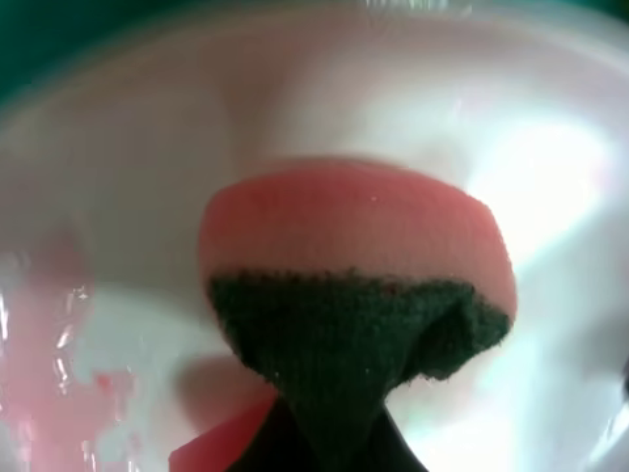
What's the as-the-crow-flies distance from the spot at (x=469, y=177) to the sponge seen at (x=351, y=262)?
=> about 0.03 m
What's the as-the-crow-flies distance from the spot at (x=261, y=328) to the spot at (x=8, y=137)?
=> about 0.05 m
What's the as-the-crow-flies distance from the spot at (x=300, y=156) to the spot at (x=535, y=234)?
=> about 0.05 m
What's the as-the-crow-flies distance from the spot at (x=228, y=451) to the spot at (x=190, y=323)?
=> about 0.04 m
